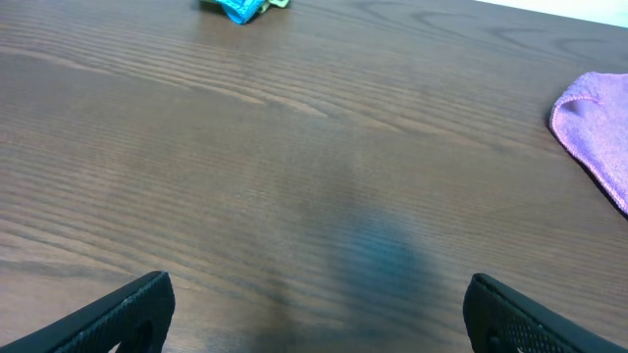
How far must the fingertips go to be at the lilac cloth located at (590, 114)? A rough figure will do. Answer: 41 cm.
